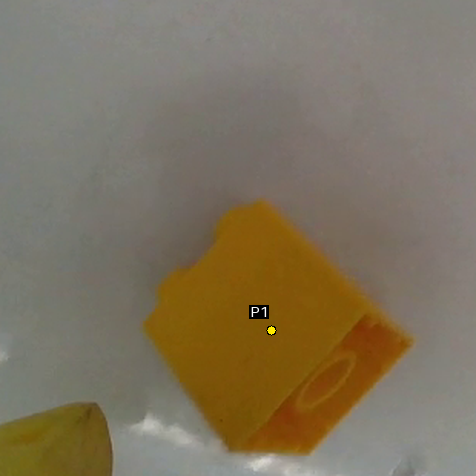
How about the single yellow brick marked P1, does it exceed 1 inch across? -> Yes
